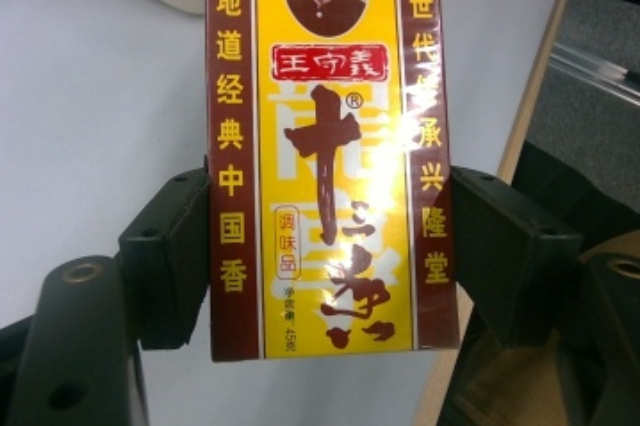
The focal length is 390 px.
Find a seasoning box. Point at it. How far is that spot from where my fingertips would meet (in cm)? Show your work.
Where the fingertips would meet: at (322, 197), depth ≈ 10.8 cm
Seasoning box: at (332, 257), depth ≈ 8.2 cm
Ahead = object depth − fingertip depth = 8.2 − 10.8 = -2.6 cm
Right of the fingertips ≈ 0.1 cm
Down from the fingertips ≈ 1.4 cm
Distance = √(ahead² + right² + down²) = √((-2.6)² + 0.1² + 1.4²) = 3.0 cm
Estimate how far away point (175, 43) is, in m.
0.20
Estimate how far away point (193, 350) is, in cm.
15.6
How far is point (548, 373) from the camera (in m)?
0.18
